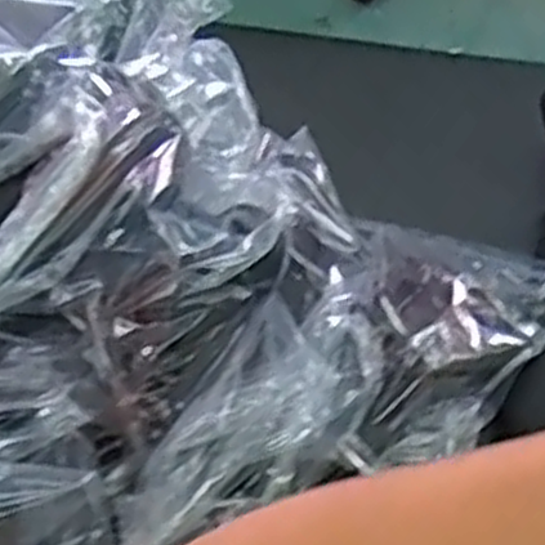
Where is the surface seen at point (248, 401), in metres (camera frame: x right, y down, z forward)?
(-0.018, 0.099, 0.781)

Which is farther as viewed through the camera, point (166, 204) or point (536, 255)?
point (536, 255)

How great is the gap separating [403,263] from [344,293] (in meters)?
0.119

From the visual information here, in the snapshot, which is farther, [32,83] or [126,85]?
[126,85]

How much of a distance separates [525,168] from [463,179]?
0.067 m

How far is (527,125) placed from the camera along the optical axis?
3.445 feet

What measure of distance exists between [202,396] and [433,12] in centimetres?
72.5

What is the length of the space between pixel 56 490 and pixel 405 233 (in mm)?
464

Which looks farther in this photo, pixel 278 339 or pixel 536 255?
pixel 536 255

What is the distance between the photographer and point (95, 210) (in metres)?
0.797

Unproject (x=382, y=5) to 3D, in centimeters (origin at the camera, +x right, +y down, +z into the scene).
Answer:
(14.4, -34.9, 131.5)

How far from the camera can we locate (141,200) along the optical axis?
80.5cm

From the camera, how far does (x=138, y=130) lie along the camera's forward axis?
2.753 feet

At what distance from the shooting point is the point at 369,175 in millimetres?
1050

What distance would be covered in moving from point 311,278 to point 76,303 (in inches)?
7.70

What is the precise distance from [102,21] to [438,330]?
22.31 inches

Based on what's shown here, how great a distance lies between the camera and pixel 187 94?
0.972m

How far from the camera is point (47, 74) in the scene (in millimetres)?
822

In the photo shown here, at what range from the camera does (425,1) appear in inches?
51.48

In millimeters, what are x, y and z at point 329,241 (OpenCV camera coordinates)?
(54, -29, 949)

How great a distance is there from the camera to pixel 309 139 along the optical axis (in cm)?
104.4
